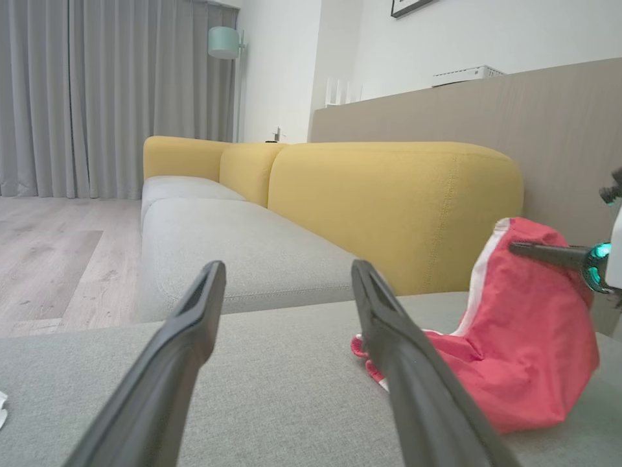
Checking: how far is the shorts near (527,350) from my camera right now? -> ~0.3 m
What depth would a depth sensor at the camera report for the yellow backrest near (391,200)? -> ~0.9 m
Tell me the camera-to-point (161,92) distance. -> ~3.2 m
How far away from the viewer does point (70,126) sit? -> ~2.9 m
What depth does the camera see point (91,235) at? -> ~1.9 m
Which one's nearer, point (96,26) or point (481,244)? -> point (481,244)
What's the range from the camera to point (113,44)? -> ~2.9 m
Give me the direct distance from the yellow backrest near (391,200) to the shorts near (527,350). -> ~0.6 m
